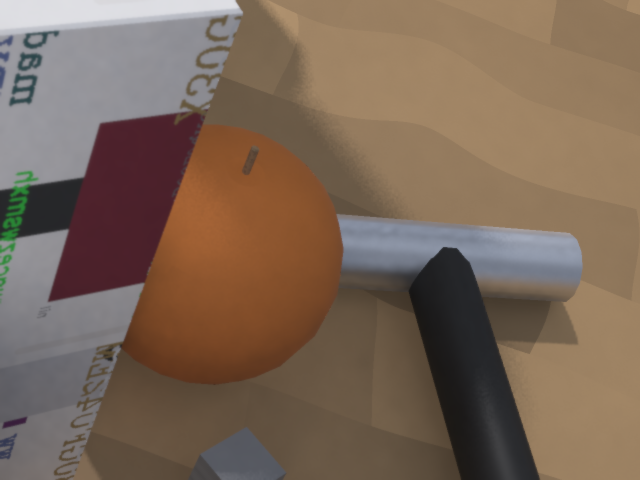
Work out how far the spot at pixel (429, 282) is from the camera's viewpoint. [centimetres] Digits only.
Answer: 50.4
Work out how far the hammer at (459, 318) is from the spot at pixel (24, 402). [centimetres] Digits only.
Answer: 17.2
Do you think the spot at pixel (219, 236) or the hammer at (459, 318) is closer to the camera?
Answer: spot at pixel (219, 236)
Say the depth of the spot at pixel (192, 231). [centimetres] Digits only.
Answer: 41.4
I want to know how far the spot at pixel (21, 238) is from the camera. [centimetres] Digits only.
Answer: 32.0
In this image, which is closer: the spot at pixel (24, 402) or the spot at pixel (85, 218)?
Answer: spot at pixel (85, 218)
